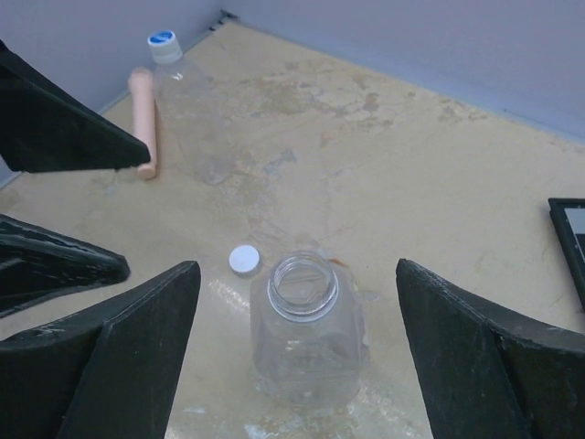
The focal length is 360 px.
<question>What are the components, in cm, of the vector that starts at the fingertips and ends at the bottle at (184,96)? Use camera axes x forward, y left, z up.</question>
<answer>[26.7, 13.3, 16.7]</answer>
